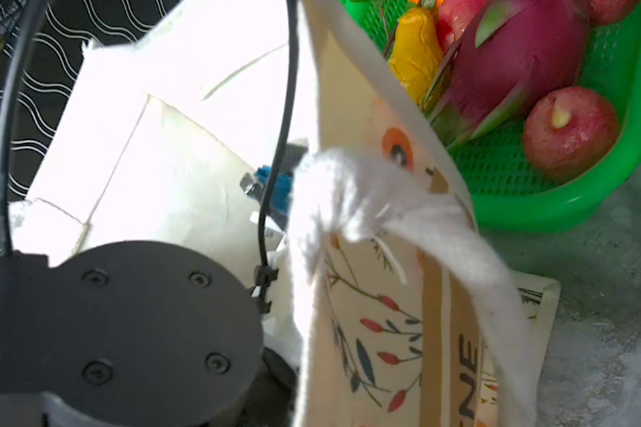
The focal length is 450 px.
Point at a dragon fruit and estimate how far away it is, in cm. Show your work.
Pixel: (516, 57)
Edges: (482, 9), (540, 98)
Apparent span = √((540 − 482)² + (98 − 9)²) = 106 px
Physical span ≈ 7.4 cm
Depth = focal length × physical span / apparent span = 450 × 7.4 / 106 = 31.4 cm
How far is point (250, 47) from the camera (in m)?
0.188
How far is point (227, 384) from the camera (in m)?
0.110
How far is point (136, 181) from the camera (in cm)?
23.7
